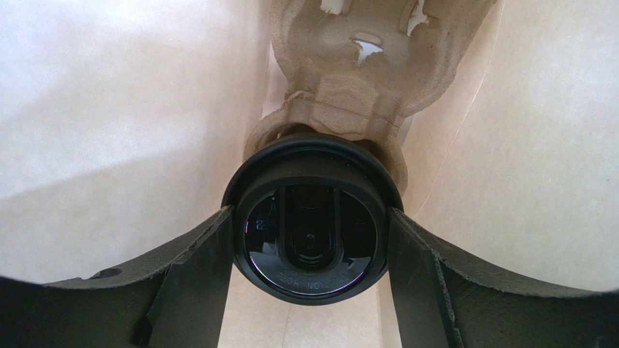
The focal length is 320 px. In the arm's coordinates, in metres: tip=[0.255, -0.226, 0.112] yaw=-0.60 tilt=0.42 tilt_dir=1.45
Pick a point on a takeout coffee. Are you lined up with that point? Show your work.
Takeout coffee: at (311, 235)
Where the gripper would land: (312, 216)
Offset right in the image ≈ 0.002 m
Offset up in the image ≈ -0.003 m
Image right, in the arm's axes = (cos(yaw), sin(yaw)) = (cos(-0.60), sin(-0.60)) = (0.825, -0.565)
Image up, in the arm's axes = (-sin(yaw), cos(yaw)) = (0.565, 0.825)
Move = offset right * image right + offset up * image up = 0.002 * (0.825, -0.565) + (-0.003) * (0.565, 0.825) = (0.000, -0.004) m
Target = tip + move = (0.255, -0.226) + (0.000, -0.004) = (0.255, -0.230) m
Length of the move = sqrt(0.000^2 + (-0.004)^2) = 0.004 m
Lined up (within 0.02 m)? 0.004 < 0.02, so yes
